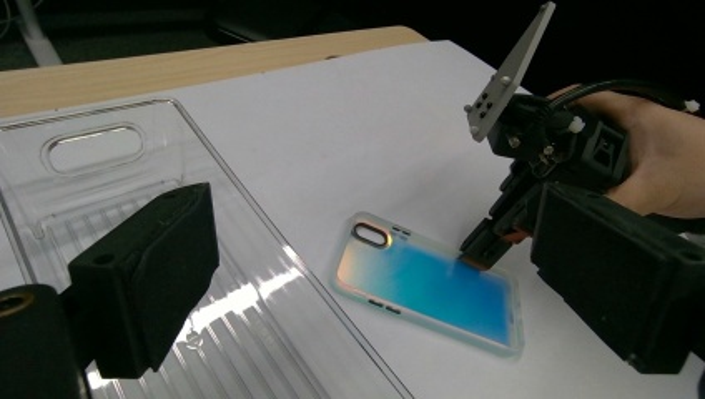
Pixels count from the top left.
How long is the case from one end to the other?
0.15 meters.
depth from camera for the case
0.28 meters.
